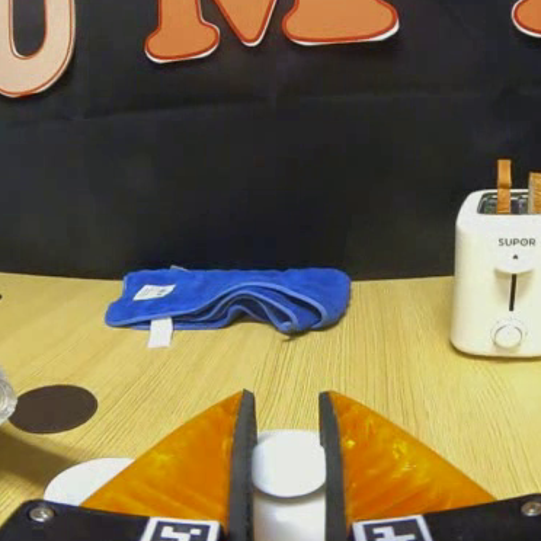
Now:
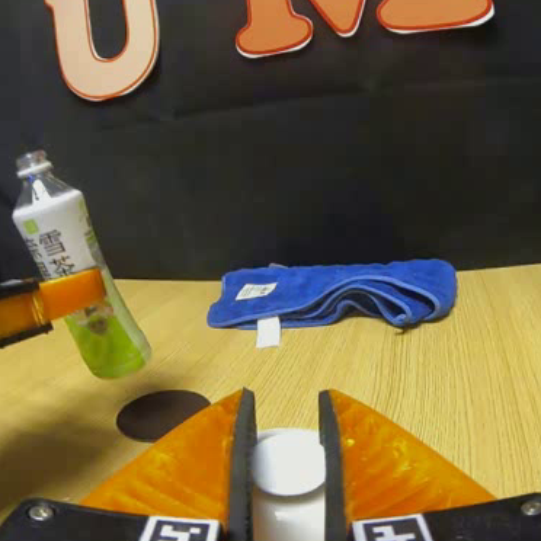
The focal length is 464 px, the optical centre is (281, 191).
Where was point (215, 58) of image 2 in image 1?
[128, 60]
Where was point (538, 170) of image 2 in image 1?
[435, 186]
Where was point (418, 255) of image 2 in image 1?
[314, 263]
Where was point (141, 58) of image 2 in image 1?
[56, 58]
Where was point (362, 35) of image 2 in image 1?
[267, 45]
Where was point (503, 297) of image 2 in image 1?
[394, 309]
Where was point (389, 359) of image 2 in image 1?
[272, 366]
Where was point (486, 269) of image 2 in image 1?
[378, 281]
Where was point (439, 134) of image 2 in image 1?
[336, 146]
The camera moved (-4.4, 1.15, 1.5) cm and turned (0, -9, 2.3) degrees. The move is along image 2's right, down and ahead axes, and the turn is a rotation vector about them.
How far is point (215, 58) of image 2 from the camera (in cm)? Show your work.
Match in image 1: (128, 60)
Lens distortion: too large to triangulate
Estimated depth ≈ 69.1 cm
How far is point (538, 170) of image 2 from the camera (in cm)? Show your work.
Match in image 1: (435, 186)
Lens distortion: too large to triangulate
Estimated depth ≈ 55.4 cm
